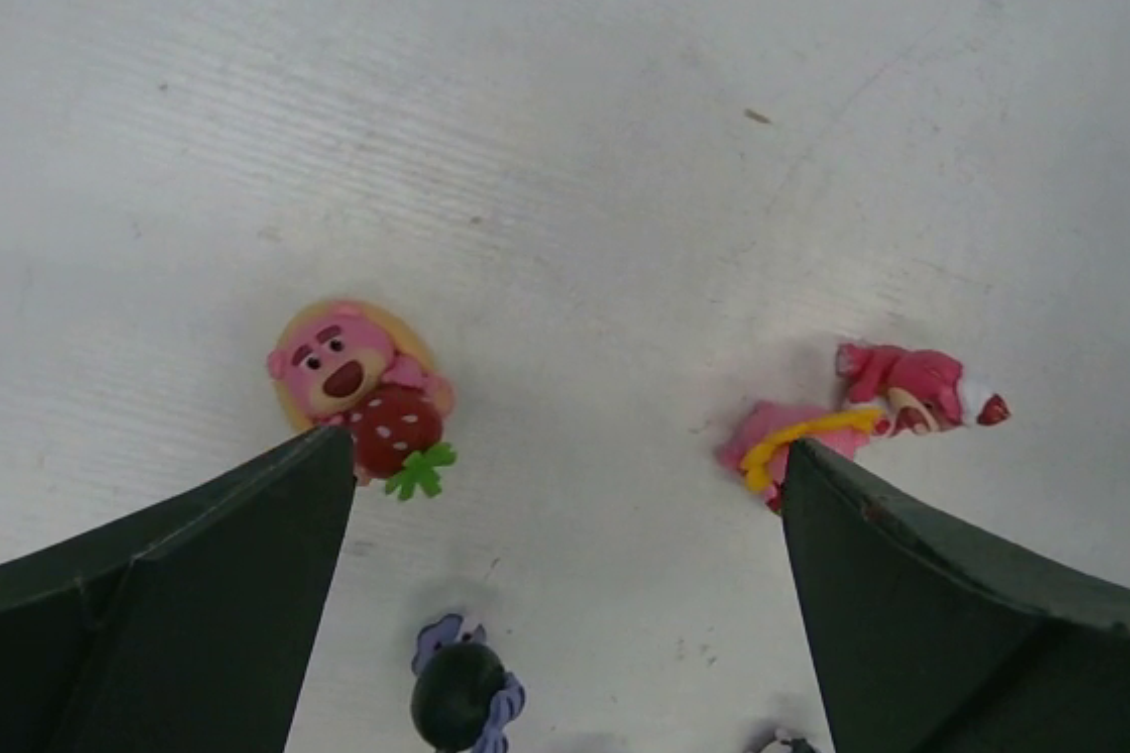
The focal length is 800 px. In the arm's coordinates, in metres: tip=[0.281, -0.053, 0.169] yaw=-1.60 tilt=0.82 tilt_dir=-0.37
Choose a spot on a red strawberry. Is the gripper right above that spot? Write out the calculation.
Red strawberry: at (396, 424)
Where the gripper would land: (443, 354)
Error right in the image ≈ -0.023 m
Error up in the image ≈ -0.016 m
Image right, in the arm's axes = (cos(yaw), sin(yaw)) = (cos(-1.60), sin(-1.60)) = (-0.029, -1.000)
Image up, in the arm's axes = (-sin(yaw), cos(yaw)) = (1.000, -0.029)
Move = error right × image right + error up × image up = -0.023 × (-0.029, -1.000) + (-0.016) × (1.000, -0.029) = (-0.015, 0.023) m
New position = tip + move = (0.281, -0.053) + (-0.015, 0.023) = (0.266, -0.030) m
Length of the move = √((-0.015)² + 0.023²) = 0.027 m
Lined up (within 0.02 m)? 0.027 ≥ 0.02, so no
